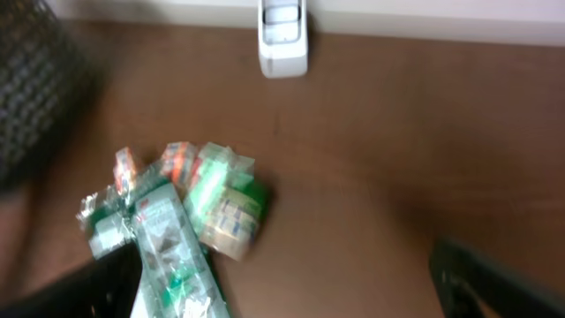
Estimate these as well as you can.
tool tip to the package located at [179, 273], distance please
Tell me briefly. Looks like 32.3 centimetres.
